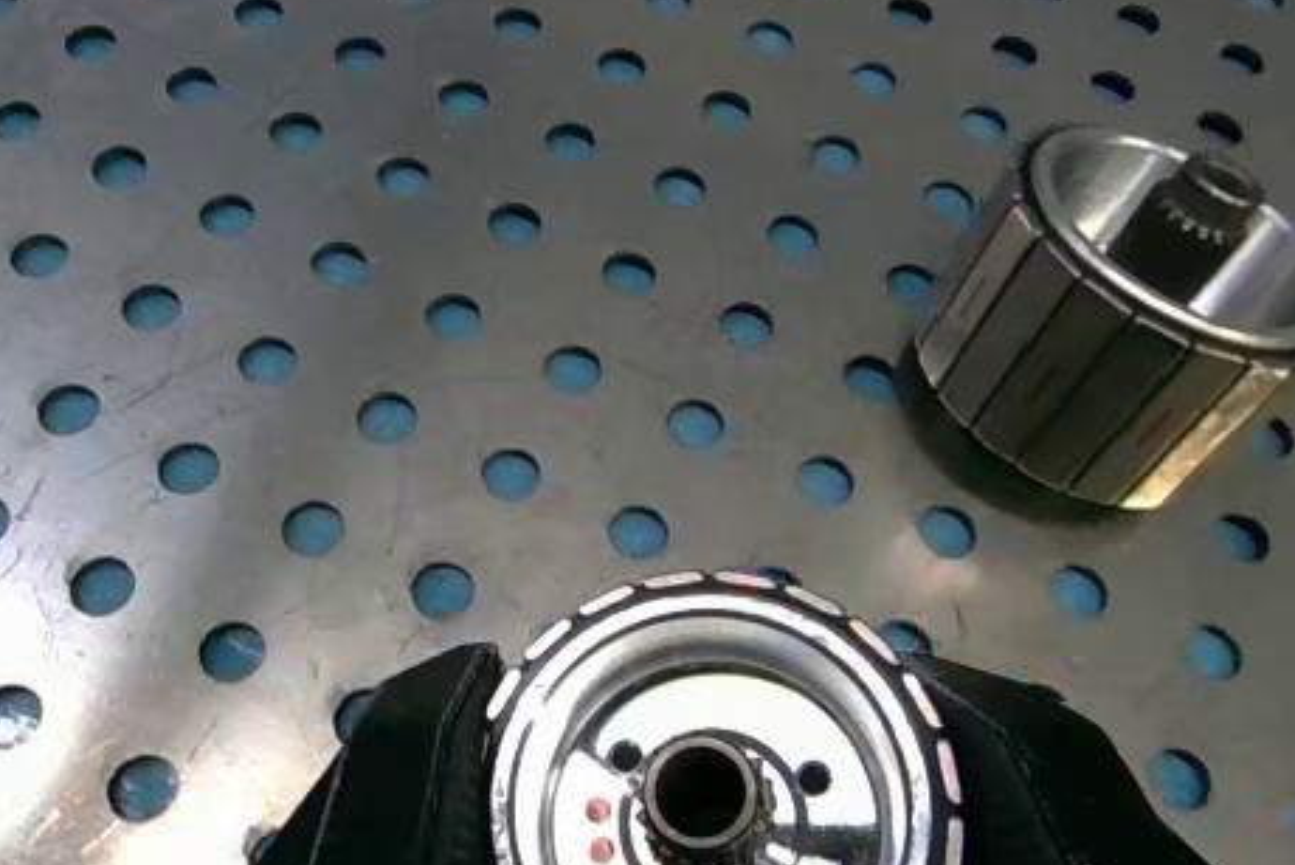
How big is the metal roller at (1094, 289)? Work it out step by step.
True size ≈ 3.5 cm
Edges: (994, 189), (1234, 430)
Size in pixels = √((1234 - 994)² + (430 - 189)²) = 340 px
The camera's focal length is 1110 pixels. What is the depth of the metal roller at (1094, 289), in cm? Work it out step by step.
Depth = focal length · true size / size in pixels = 1110 · 3.5 / 340 = 11.4 cm
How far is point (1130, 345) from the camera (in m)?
0.108
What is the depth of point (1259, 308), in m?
0.111
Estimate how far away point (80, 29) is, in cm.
14.8
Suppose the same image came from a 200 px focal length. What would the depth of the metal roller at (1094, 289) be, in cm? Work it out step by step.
Depth = focal length · true size / size in pixels = 200 · 3.5 / 340 = 2.1 cm
